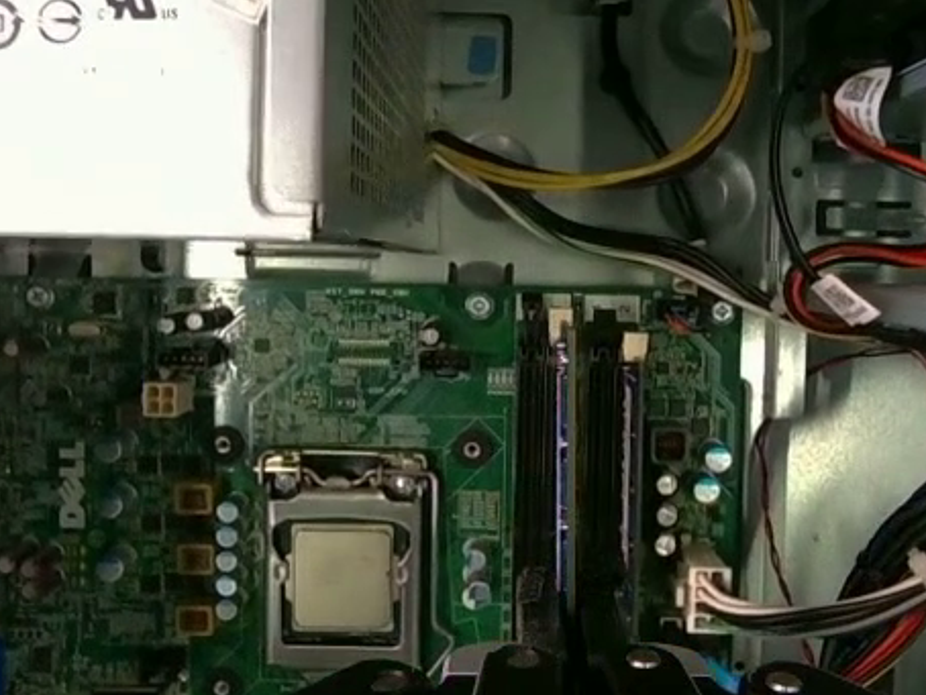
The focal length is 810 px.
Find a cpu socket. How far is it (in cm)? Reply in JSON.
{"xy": [349, 516], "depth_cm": 23.7}
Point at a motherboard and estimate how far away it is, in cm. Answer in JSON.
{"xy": [223, 492], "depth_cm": 24.3}
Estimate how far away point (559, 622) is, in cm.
12.9
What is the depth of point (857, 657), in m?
0.195
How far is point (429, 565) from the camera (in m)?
0.239
